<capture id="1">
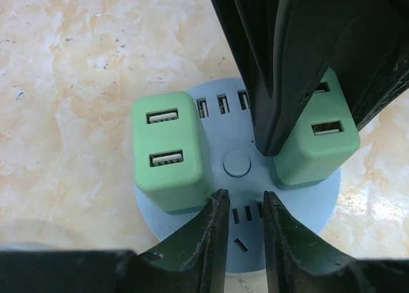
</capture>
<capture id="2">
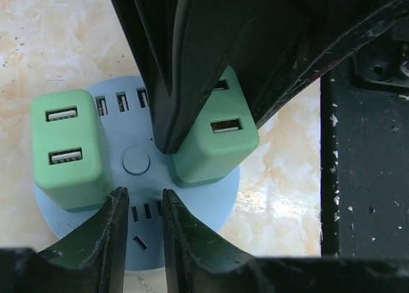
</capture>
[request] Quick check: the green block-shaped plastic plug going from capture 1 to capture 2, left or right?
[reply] left
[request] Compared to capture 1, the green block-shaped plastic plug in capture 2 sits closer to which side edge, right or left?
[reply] left
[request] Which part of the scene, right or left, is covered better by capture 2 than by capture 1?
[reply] right
